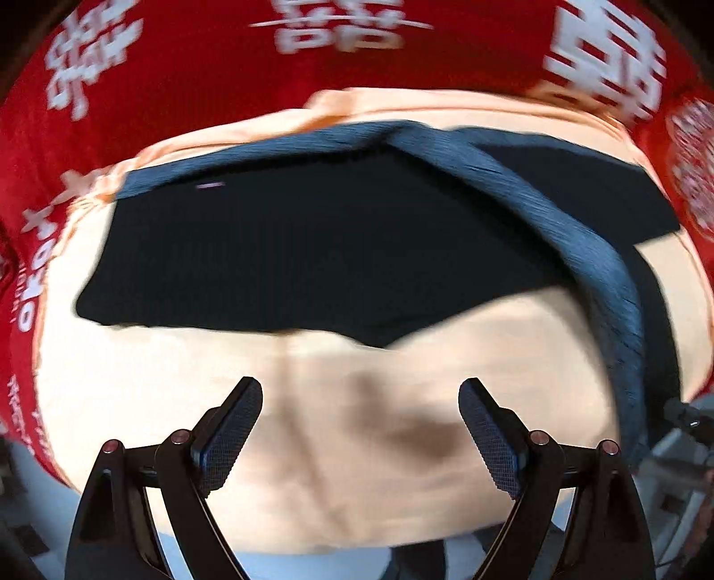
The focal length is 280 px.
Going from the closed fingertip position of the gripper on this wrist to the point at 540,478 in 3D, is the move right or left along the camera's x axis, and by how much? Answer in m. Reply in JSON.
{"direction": "right", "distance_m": 0.047}

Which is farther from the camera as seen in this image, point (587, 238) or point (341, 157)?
point (341, 157)

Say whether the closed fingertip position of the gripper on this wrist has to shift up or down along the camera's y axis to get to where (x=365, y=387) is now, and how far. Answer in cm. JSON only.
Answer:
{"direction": "down", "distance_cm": 3.2}

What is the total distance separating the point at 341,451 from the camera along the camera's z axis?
7.88 inches

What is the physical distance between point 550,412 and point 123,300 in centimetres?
43.3

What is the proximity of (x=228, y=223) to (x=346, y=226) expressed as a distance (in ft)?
0.36

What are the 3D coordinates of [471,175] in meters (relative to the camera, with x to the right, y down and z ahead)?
(0.083, -0.094, 0.177)

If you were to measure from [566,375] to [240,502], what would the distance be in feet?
1.07

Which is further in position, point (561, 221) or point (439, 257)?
point (439, 257)

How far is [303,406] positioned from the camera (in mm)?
210

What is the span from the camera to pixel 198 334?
0.751ft

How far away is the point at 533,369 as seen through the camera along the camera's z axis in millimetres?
194

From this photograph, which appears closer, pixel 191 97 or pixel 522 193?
pixel 522 193

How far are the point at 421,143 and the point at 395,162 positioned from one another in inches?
1.33

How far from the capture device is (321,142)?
0.22 metres

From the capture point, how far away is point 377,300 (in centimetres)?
20.8

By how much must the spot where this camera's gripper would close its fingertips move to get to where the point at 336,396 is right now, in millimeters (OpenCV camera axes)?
(-18, 39, 78)

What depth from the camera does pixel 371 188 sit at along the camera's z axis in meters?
0.22

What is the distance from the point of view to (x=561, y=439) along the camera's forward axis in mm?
178

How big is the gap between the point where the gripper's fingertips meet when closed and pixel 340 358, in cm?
8.4

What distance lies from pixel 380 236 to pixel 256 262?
10.6 cm

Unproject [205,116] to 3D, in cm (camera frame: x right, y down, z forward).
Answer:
(-20.9, -25.3, 26.8)

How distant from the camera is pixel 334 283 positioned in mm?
214

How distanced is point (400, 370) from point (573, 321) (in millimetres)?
172

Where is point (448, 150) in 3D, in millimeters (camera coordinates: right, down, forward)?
(68, -117, 183)
